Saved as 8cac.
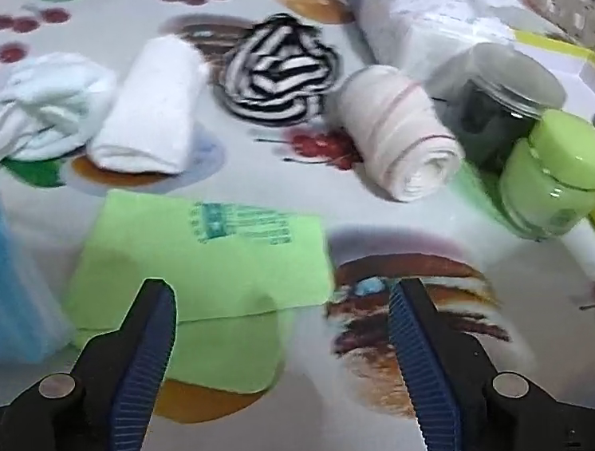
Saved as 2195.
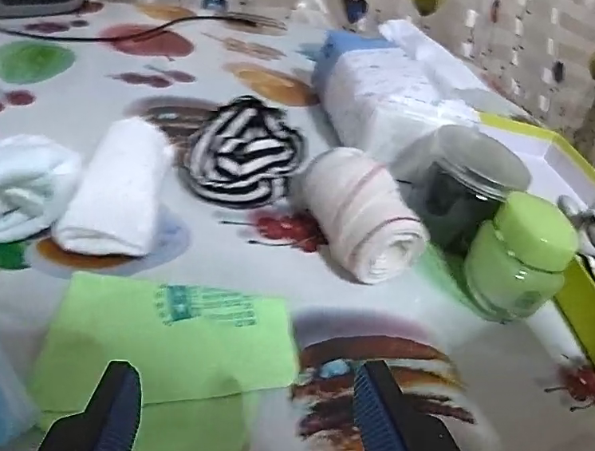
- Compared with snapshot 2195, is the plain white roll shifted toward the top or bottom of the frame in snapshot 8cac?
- top
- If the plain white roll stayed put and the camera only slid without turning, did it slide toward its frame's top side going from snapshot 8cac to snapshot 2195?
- yes
